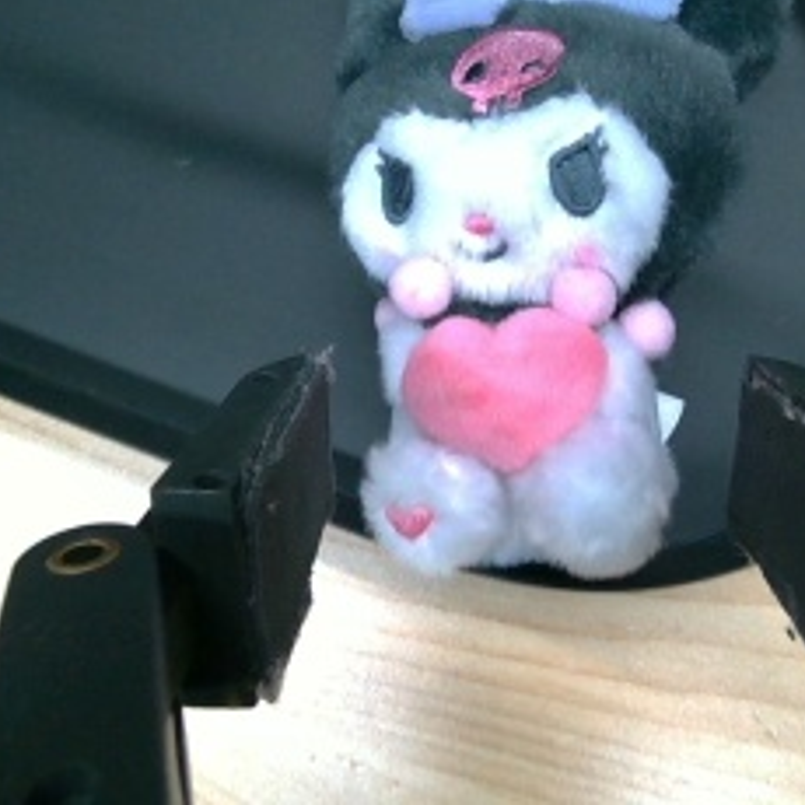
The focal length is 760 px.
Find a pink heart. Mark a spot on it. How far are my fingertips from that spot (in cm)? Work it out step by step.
Where the fingertips would meet: at (531, 429), depth ≈ 11.2 cm
Pink heart: at (505, 379), depth ≈ 11.3 cm
Forward = object depth − fingertip depth = 11.3 − 11.2 = 0.1 cm
Right of the fingertips ≈ -0.4 cm
Down from the fingertips ≈ -0.7 cm
Straight-line distance = √(forward² + right² + down²) = √(0.1² + (-0.4)² + (-0.7)²) = 0.8 cm
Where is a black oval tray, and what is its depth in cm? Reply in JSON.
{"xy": [33, 194], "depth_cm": 17.4}
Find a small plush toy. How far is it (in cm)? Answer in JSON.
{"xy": [547, 82], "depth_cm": 12.1}
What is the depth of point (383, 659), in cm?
16.4
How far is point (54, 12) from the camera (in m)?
0.176
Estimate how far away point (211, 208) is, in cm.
17.1
